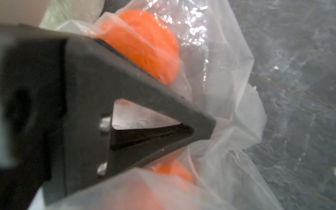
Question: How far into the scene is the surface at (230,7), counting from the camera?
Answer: approximately 15.0 centimetres

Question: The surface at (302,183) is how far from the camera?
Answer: approximately 10.6 centimetres

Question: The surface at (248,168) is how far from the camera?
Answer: approximately 11.3 centimetres

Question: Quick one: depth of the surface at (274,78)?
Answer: approximately 12.6 centimetres

